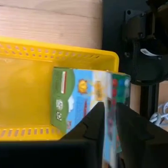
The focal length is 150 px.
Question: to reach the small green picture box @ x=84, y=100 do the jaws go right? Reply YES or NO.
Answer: NO

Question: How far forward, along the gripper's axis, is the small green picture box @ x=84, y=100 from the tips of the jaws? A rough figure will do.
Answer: Close to 0.02 metres.

